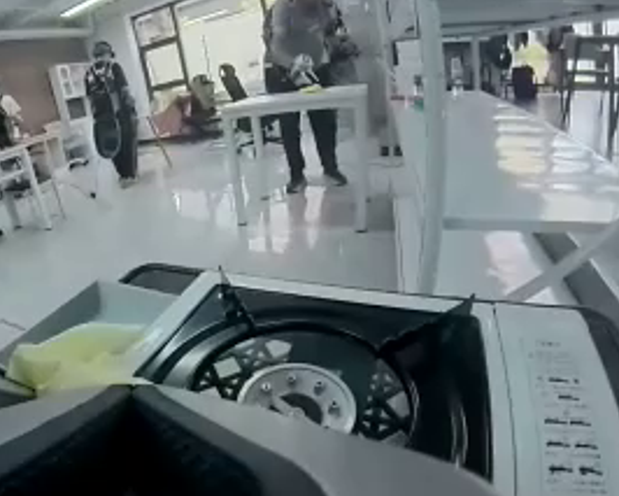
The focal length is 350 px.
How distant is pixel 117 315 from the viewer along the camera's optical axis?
38.9cm

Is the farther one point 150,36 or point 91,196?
point 150,36

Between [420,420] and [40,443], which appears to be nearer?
[40,443]

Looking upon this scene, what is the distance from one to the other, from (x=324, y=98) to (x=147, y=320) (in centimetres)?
177.5

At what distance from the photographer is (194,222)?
2.401m

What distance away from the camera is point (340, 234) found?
212.4 cm

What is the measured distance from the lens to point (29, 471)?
1.92 inches

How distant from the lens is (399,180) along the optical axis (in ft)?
8.352

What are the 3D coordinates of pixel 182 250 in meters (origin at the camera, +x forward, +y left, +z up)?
(2.031, 0.744, -0.021)

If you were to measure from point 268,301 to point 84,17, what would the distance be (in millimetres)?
5626

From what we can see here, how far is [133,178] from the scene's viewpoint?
11.252 ft

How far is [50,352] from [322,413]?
0.569 ft

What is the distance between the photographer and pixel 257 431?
82 millimetres

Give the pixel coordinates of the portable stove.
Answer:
(564,378)

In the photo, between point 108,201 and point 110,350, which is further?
point 108,201

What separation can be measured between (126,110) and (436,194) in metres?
3.378

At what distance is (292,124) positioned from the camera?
2732 mm

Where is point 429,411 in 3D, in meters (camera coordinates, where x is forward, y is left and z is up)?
(0.207, -0.072, -0.089)
